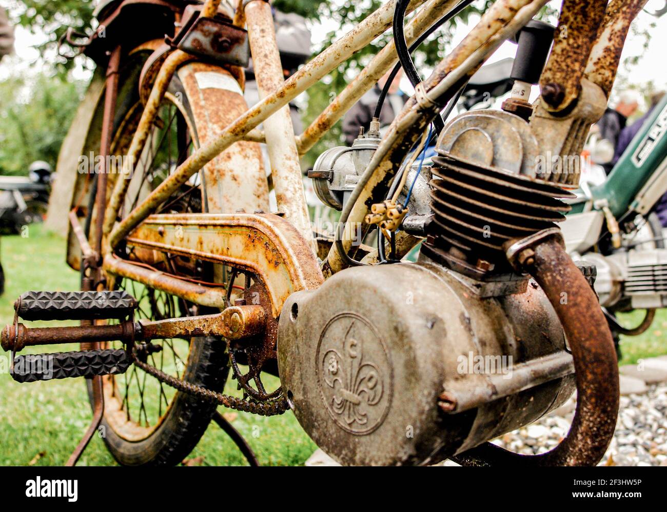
the engine crankcase cover at column 407, row 361 z distance from camera:
56.2 cm
the engine crankcase cover at column 407, row 361 size along longest axis:
19.7 cm
the fleur-de-lis emblem at column 353, row 377 length estimate:
8.2 cm
